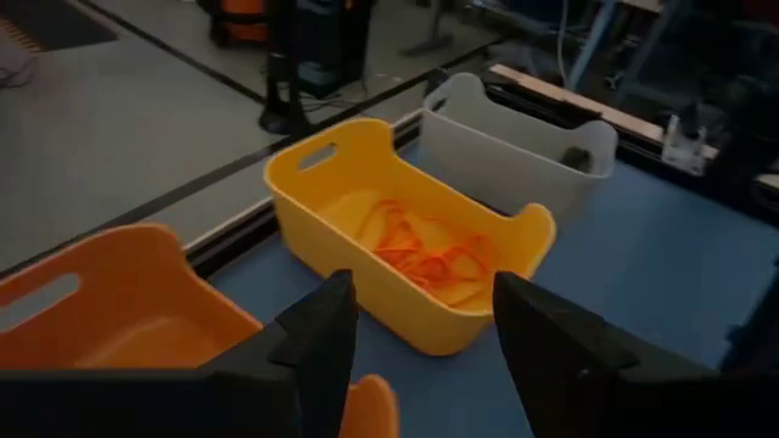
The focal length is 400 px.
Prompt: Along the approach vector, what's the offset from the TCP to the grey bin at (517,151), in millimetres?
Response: About 278mm

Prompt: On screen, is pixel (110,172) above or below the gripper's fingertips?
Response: Above

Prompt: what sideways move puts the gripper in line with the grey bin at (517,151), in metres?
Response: Right 0.108m

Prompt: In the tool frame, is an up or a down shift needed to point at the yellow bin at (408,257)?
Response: Down

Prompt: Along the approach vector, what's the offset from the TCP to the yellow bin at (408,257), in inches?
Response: About 8.5in

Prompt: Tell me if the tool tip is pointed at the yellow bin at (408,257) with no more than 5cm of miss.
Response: No

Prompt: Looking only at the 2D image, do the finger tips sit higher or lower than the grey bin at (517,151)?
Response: Lower

